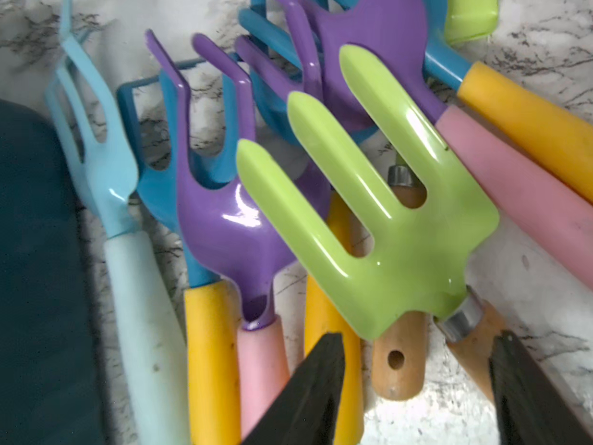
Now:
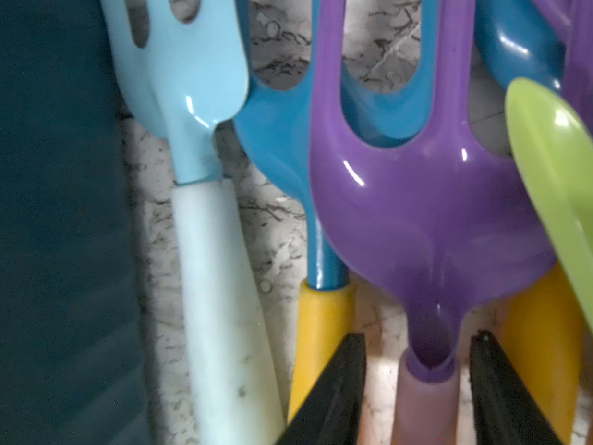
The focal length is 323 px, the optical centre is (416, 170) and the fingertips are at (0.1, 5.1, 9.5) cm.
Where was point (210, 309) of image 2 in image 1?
[130, 313]
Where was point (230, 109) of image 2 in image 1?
[131, 186]
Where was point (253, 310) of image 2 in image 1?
[163, 314]
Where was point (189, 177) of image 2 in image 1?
[113, 232]
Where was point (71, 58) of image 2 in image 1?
[38, 179]
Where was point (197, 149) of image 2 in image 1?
[117, 215]
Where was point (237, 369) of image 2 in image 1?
[151, 352]
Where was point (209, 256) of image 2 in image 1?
[129, 280]
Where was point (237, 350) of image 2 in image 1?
[151, 339]
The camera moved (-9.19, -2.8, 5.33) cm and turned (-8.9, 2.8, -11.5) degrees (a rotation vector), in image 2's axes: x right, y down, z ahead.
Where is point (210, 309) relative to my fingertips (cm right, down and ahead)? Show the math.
In image 1: (130, 313)
Lens distortion: small
With the camera's turn undone = (130, 313) rotated by (8.9, -2.8, 11.5) degrees = (95, 202)
Parallax in x = 95 - 210 = -115 px
Pixels from centre = 95 - 416 = -321 px
Depth = (focal length × move right - pixels from centre × move ahead) / parallax = (323 × (-9.19) - (-321) × 5.33) / (-115) = (-2968.37 - (-1710.93)) / (-115) = -1257.44 / (-115) = 10.9 cm
Right of the camera ≈ -6.9 cm
Down from the camera ≈ 4.4 cm
From the fingertips = (right, down, depth) - fingertips = (-6.9, 4.4, 10.9) - (0.1, 5.1, 9.5) = (-7.0, -0.7, 1.4) cm
Is that point where the fingertips would close? no
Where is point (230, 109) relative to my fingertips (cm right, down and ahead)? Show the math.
In image 1: (131, 186)
Lens distortion: small
With the camera's turn undone = (131, 186) rotated by (8.9, -2.8, 11.5) degrees = (104, 73)
Parallax in x = 104 - 230 = -126 px
Pixels from centre = 104 - 416 = -312 px
Depth = (focal length × move right - pixels from centre × move ahead) / parallax = (323 × (-9.19) - (-312) × 5.33) / (-126) = (-2968.37 - (-1662.96)) / (-126) = -1305.41 / (-126) = 10.4 cm
Right of the camera ≈ -6.0 cm
Down from the camera ≈ -1.8 cm
From the fingertips = (right, down, depth) - fingertips = (-6.0, -1.8, 10.4) - (0.1, 5.1, 9.5) = (-6.1, -6.9, 0.9) cm
Is that point where the fingertips would close? no
